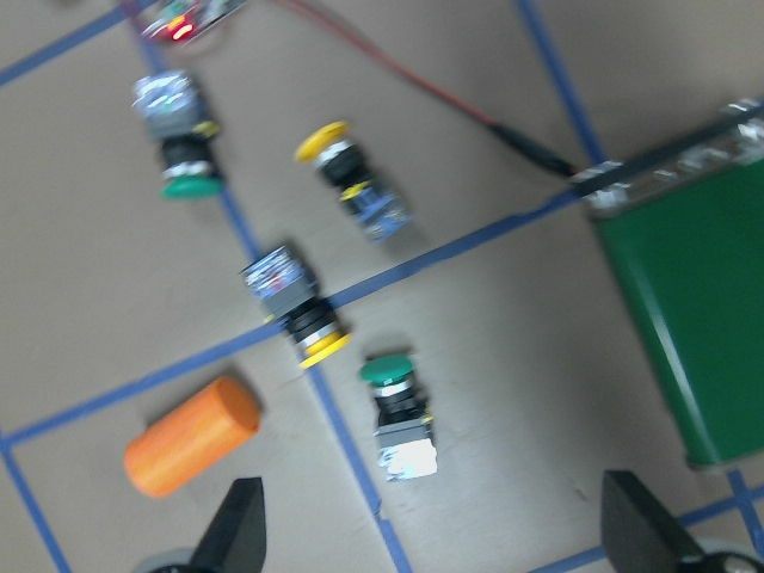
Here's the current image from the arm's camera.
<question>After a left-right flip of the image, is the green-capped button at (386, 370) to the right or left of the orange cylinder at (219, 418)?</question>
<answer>Left.</answer>
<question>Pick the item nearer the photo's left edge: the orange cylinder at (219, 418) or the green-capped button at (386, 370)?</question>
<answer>The orange cylinder.</answer>
